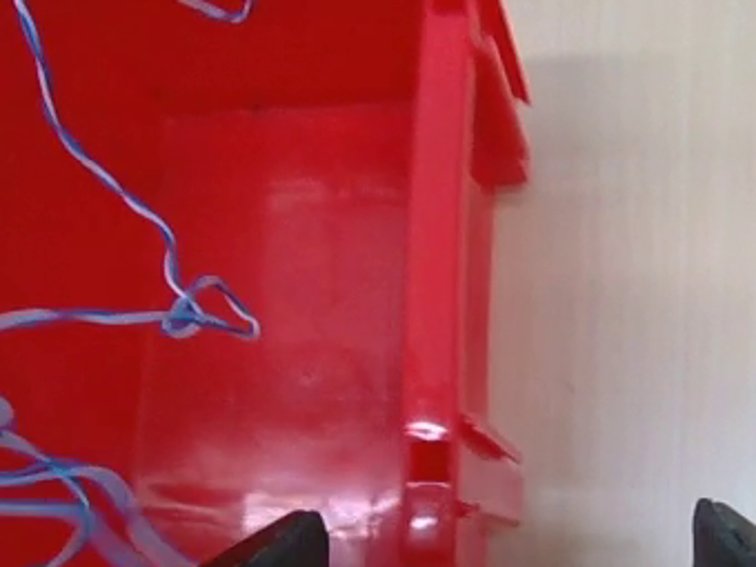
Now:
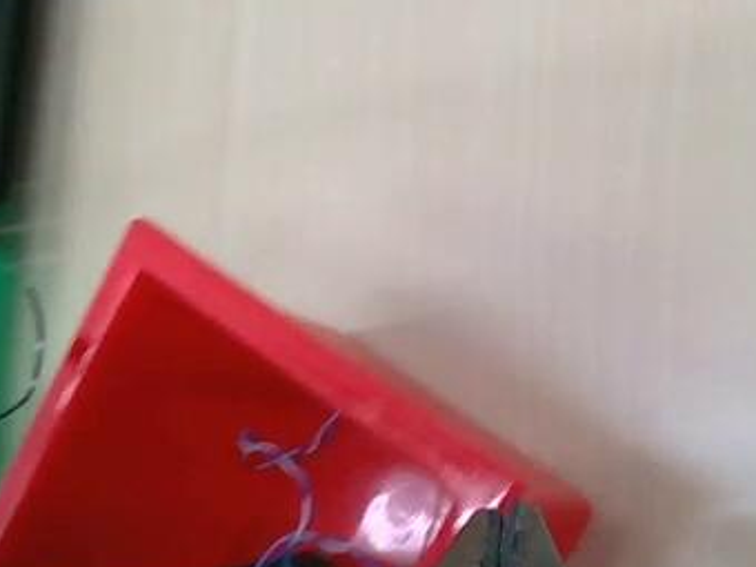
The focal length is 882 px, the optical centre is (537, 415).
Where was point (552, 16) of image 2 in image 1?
out of view
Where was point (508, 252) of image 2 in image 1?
[590, 58]
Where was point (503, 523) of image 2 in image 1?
on the gripper
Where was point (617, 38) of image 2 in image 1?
out of view
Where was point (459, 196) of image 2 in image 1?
out of view
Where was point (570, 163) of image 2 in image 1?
out of view
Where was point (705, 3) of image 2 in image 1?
out of view
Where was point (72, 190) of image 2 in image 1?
out of view
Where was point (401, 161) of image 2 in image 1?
out of view
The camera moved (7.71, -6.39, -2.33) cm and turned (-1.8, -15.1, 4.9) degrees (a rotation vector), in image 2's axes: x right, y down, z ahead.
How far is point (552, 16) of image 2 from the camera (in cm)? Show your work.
Match in image 1: out of view, so can't triangulate
Estimated depth ≈ 25.8 cm
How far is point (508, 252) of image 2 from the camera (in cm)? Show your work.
Match in image 1: (590, 58)
Lens distortion: small
With the camera's turn undone = (590, 58) rotated by (1.8, 15.1, -4.9) degrees = (800, -7)
Parallax in x = 800 - 508 = 292 px
Pixels from centre = 800 - 537 = 263 px
Depth = (focal length · move right - pixels from centre · move ahead) / parallax = (882 · 7.71 - 263 · (-2.33)) / 292 = (6800.22 - (-612.79)) / 292 = 7413.01 / 292 = 25.4 cm
